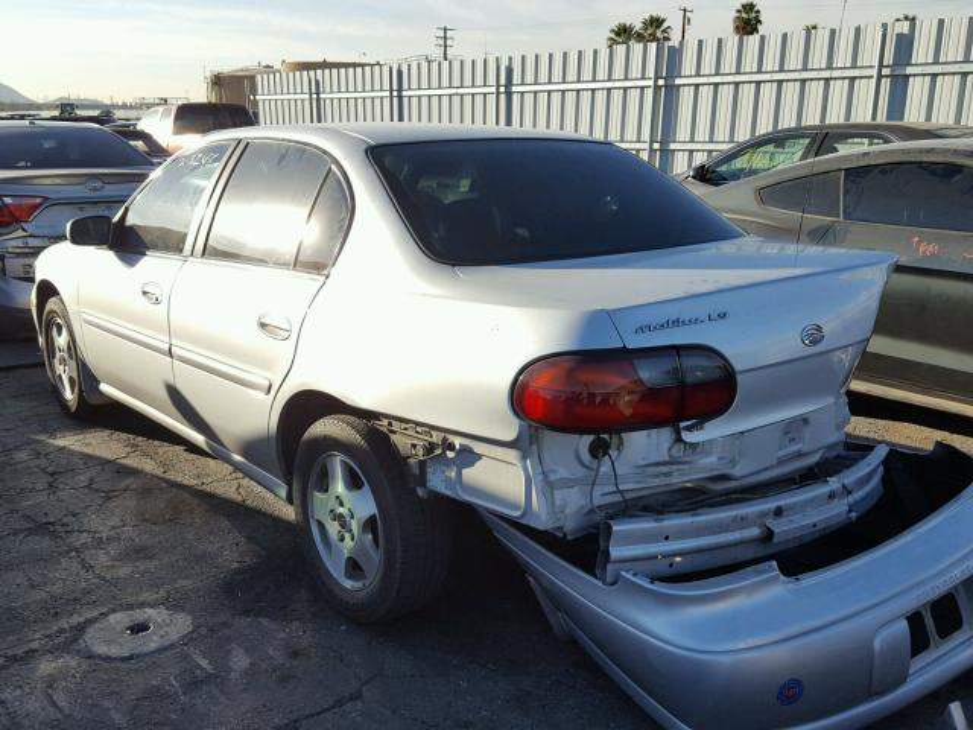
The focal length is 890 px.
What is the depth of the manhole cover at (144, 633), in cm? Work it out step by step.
Endpoints: (83, 644), (192, 619)
Physical size ≈ 38.0 cm
Size in the image = √((192 − 83)² + (644 − 619)²) = 112 px
Depth = focal length × physical size / size in the image = 890 × 38.0 / 112 = 302.0 cm
